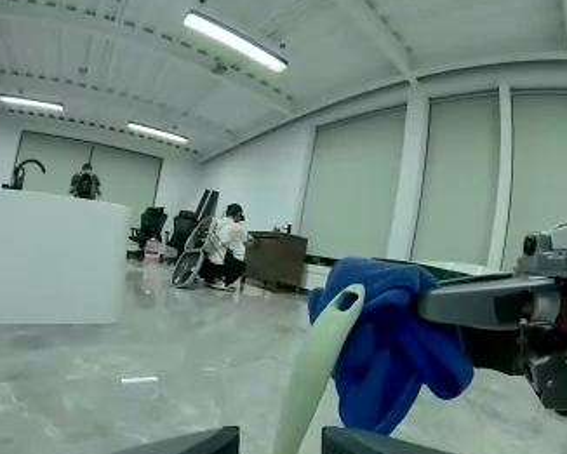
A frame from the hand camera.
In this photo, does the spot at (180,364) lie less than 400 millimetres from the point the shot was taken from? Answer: No
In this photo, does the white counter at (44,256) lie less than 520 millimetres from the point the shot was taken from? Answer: No
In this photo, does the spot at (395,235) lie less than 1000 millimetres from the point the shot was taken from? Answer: No
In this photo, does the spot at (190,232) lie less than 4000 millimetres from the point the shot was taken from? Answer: No
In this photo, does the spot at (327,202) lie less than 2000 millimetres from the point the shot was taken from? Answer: No
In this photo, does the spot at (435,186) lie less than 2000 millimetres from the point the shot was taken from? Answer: No
